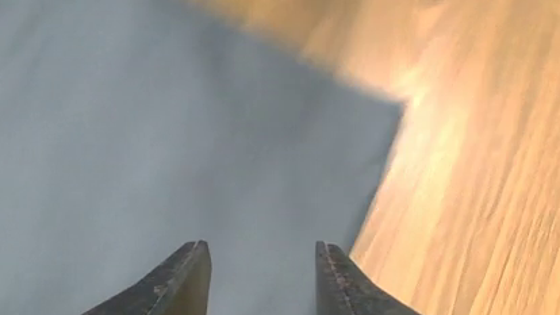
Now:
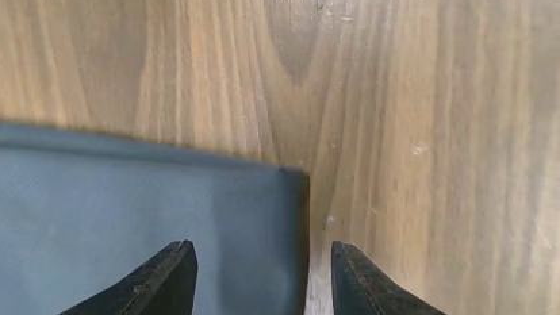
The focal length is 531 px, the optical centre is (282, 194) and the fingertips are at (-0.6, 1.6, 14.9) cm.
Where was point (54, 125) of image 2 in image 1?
[243, 21]
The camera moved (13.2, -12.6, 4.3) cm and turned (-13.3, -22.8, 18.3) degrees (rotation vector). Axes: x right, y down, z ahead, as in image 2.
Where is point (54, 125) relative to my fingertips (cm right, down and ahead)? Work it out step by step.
Match in image 1: (243, 21)
Lens distortion: small
Without the rotation = (243, 21) rotated by (13.3, 22.8, -18.3) degrees = (381, -148)
Disparity in x = 381 − 54 = 327 px
Pixels from centre = 381 − 282 = 99 px
Depth = (focal length × move right − pixels from centre × move ahead) ÷ disparity = (531 × 13.2 − 99 × 4.3) ÷ 327 = (7009.2 − 425.7) ÷ 327 = 6583.5 ÷ 327 = 20.1 cm
Right of the camera = (x − centre x) × depth ÷ focal length = (54 − 282) × 20.1 ÷ 531 = -8.6 cm
Down from the camera = (y − centre y) × depth ÷ focal length = (125 − 194) × 20.1 ÷ 531 = -2.6 cm
Offset = (right, down, depth) − fingertips = (-8.6, -2.6, 20.1) − (-0.6, 1.6, 14.9) = (-8.0, -4.2, 5.2) cm
Between the fingers? no
